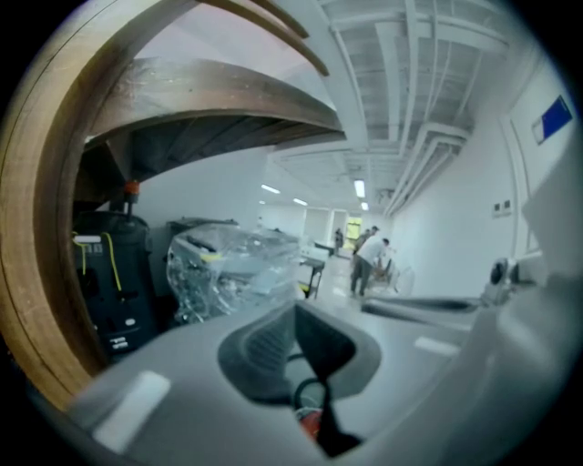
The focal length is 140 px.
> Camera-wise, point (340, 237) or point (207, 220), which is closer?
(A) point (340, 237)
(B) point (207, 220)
(B) point (207, 220)
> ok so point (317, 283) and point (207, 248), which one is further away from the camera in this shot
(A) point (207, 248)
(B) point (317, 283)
(B) point (317, 283)
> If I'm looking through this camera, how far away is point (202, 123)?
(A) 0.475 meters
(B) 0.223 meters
(A) 0.475 meters
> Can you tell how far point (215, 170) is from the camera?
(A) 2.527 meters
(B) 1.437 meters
(B) 1.437 meters
